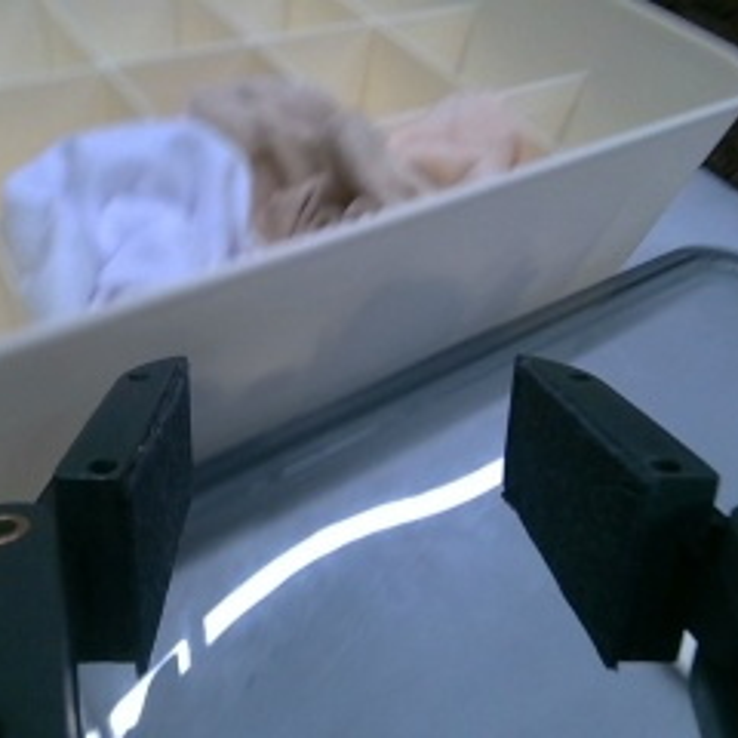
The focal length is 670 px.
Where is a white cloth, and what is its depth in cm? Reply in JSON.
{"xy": [127, 201], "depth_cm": 16.1}
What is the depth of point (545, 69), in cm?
27.4
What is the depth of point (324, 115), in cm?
19.0
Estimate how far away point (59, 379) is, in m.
0.121
